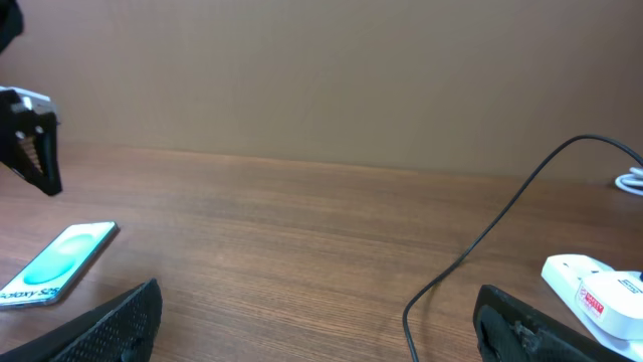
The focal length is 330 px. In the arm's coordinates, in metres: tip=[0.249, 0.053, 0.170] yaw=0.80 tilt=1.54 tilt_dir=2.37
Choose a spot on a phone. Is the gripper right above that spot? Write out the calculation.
Phone: at (36, 288)
Spot straight below the gripper: below the picture
Gap right in the picture ≈ -0.308 m
Gap up in the picture ≈ 0.190 m
Picture right, in the arm's axes = (cos(yaw), sin(yaw)) = (cos(0.80), sin(0.80)) = (0.697, 0.717)
Picture up, in the arm's axes = (-sin(yaw), cos(yaw)) = (-0.717, 0.697)
Move = gap right × picture right + gap up × picture up = -0.308 × (0.697, 0.717) + 0.190 × (-0.717, 0.697) = (-0.351, -0.088) m
Target = tip + move = (0.249, 0.053) + (-0.351, -0.088) = (-0.102, -0.035) m
Distance to move = √((-0.351)² + (-0.088)²) = 0.362 m
Lined up (within 0.02 m)? 0.362 ≥ 0.02, so no
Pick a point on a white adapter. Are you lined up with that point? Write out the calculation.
White adapter: at (575, 273)
Spot straight below the gripper: below the picture
Gap right in the picture ≈ 0.248 m
Gap up in the picture ≈ 0.175 m
Picture right, in the arm's axes = (cos(yaw), sin(yaw)) = (cos(0.80), sin(0.80)) = (0.697, 0.717)
Picture up, in the arm's axes = (-sin(yaw), cos(yaw)) = (-0.717, 0.697)
Move = gap right × picture right + gap up × picture up = 0.248 × (0.697, 0.717) + 0.175 × (-0.717, 0.697) = (0.047, 0.300) m
Target = tip + move = (0.249, 0.053) + (0.047, 0.300) = (0.296, 0.353) m
Distance to move = √(0.047² + 0.300²) = 0.304 m
Lined up (within 0.02 m)? 0.304 ≥ 0.02, so no
